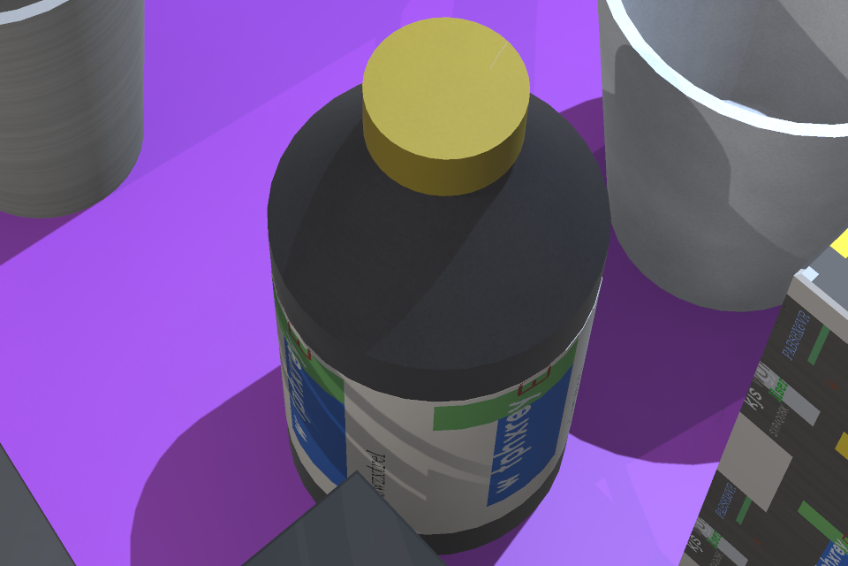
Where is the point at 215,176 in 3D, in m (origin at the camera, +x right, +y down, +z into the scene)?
(-0.054, -0.028, 0.528)

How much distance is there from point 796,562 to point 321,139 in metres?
0.129

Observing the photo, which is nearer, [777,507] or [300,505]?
[777,507]

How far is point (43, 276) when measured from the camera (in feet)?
1.687

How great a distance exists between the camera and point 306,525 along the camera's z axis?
0.402 metres

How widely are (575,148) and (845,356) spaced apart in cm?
8.4

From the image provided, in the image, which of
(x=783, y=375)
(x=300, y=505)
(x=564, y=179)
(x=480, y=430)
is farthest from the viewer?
(x=300, y=505)

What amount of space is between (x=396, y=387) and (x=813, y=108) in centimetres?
17.9

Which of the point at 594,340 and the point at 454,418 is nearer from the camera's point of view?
the point at 454,418

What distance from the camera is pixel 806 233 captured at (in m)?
0.464

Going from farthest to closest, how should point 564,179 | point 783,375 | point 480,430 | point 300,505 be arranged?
1. point 300,505
2. point 480,430
3. point 564,179
4. point 783,375

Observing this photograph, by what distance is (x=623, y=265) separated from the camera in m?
0.519

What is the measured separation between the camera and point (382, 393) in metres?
0.402

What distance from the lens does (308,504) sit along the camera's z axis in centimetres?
48.8

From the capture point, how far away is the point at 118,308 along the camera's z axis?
511 mm

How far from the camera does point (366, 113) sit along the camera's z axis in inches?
14.23

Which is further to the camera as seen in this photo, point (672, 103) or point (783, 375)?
point (672, 103)

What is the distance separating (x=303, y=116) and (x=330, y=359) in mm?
149

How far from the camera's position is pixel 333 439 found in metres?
0.438

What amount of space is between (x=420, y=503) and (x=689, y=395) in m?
0.087

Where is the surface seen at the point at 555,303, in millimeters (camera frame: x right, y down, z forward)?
(25, 4, 390)

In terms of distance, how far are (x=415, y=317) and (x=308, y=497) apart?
0.387 ft

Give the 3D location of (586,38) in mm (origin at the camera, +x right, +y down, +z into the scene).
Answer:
(44, -66, 550)
